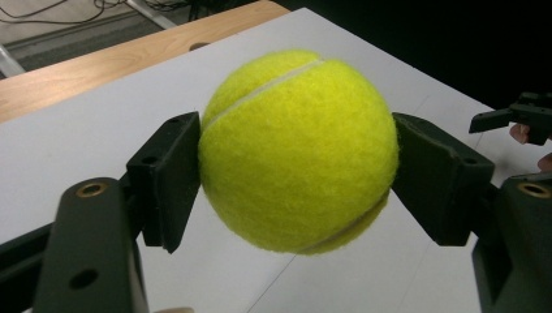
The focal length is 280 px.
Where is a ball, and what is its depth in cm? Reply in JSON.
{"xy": [298, 151], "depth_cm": 7.8}
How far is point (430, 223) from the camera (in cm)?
8.7
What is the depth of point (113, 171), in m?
0.27
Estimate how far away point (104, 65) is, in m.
0.40
